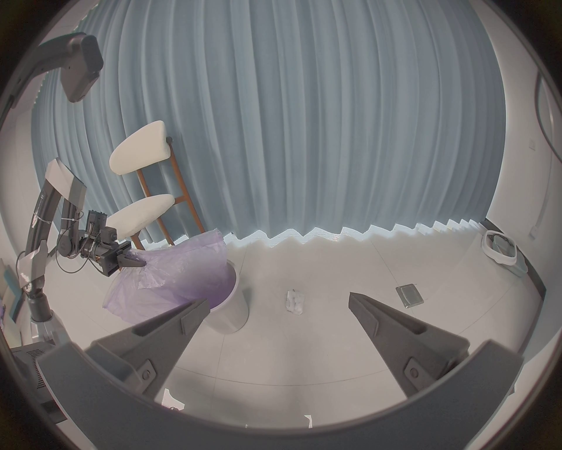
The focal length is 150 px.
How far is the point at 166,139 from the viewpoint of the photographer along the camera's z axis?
1.846ft

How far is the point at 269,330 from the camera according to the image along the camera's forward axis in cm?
51.9

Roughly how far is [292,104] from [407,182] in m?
0.786

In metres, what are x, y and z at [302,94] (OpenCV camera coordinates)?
(0.095, -0.570, 0.535)

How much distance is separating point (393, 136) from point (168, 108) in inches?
47.40

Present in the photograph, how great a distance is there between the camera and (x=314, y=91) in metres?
0.527

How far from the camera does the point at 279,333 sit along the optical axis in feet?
1.655

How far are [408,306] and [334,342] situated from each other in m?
0.378

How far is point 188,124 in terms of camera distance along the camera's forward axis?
0.611m

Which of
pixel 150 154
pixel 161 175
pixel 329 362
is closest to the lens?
pixel 329 362

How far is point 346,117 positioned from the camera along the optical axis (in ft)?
1.931

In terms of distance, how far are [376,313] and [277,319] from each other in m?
0.596

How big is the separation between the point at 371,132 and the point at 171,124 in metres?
1.046

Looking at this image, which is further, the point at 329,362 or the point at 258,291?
the point at 258,291

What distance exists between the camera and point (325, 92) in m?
0.528

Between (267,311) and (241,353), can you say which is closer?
(241,353)

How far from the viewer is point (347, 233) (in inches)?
39.27

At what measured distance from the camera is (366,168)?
0.726 meters

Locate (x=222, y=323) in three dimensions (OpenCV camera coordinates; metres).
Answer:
(-0.196, 0.332, 0.445)

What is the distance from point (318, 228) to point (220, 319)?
2.693 ft

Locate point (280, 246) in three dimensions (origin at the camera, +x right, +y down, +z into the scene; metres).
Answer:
(0.000, 0.131, 0.950)

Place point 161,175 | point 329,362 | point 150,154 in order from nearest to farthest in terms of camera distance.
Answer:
point 329,362 → point 150,154 → point 161,175

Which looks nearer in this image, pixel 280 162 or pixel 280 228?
pixel 280 162
